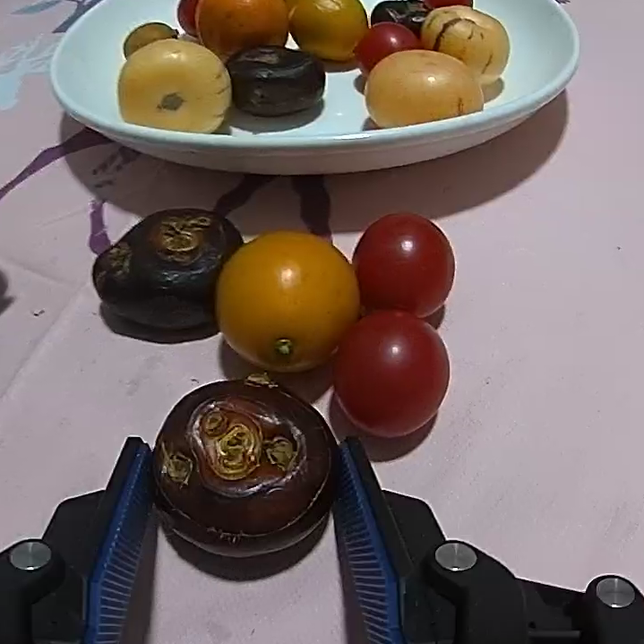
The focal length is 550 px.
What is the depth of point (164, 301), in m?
0.156
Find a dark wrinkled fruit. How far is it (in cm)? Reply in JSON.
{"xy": [167, 268], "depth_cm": 15.7}
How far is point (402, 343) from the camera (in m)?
0.124
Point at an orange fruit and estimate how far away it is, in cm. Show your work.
Location: (287, 301)
Endpoints: (245, 360), (325, 240)
Size in pixels = sqrt((325 - 245)^2 + (360 - 240)^2) = 144 px
True size ≈ 3.6 cm
Depth = focal length * true size / size in pixels = 550 * 3.6 / 144 = 13.8 cm
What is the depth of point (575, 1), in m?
0.296
